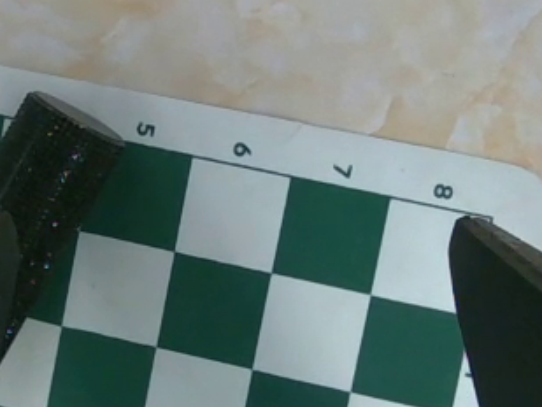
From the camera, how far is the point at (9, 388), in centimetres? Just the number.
29.3
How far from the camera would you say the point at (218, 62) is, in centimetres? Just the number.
27.9
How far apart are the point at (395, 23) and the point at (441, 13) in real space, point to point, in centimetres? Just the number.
1.7
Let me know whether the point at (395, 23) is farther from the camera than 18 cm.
Yes.
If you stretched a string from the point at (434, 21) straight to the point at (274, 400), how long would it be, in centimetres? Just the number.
15.1
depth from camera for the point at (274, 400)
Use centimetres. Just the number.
28.9
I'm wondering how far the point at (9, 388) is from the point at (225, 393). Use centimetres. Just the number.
8.3
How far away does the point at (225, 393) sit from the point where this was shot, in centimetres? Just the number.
29.0
